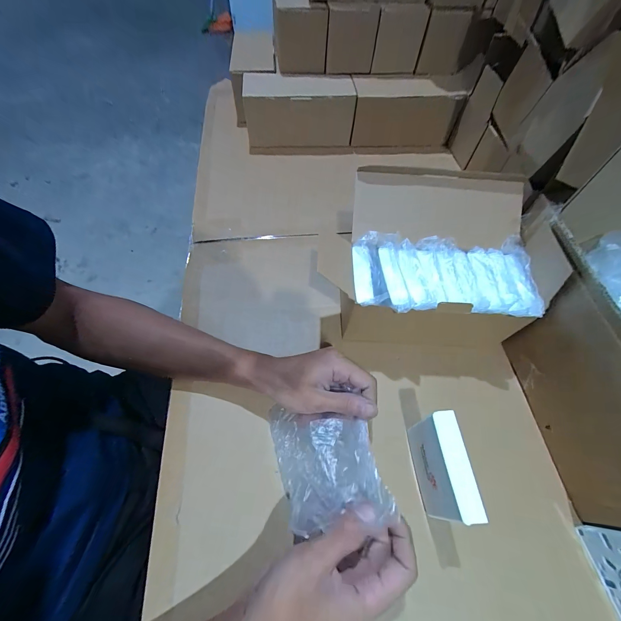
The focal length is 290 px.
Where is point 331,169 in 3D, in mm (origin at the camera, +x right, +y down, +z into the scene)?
(44, -303, 618)

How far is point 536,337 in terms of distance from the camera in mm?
341

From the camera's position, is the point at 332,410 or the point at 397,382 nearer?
the point at 332,410

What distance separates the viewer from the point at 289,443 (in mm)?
300

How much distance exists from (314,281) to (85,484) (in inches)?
14.56

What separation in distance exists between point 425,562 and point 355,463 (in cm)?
12.9

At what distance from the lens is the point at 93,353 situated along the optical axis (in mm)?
334

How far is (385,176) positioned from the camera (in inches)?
14.09

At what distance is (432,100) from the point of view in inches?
23.53

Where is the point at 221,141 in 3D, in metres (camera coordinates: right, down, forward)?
(-0.223, -0.423, 0.720)

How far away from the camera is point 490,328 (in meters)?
0.394

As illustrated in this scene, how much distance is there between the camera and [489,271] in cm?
34.3

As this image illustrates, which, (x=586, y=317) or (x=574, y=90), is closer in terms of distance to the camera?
(x=586, y=317)

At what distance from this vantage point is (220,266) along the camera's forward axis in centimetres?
45.4

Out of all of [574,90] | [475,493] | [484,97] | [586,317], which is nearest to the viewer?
[475,493]

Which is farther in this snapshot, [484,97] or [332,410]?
[484,97]

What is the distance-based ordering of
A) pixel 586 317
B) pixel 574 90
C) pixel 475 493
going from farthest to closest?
pixel 574 90 > pixel 586 317 > pixel 475 493

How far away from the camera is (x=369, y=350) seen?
1.298 feet

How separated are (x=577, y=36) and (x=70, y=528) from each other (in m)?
0.808

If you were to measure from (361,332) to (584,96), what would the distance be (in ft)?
1.358

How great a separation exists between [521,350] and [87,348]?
52.4cm

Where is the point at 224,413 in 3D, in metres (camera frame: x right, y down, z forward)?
(-0.103, 0.124, 0.346)

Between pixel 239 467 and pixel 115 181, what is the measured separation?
2.263 m
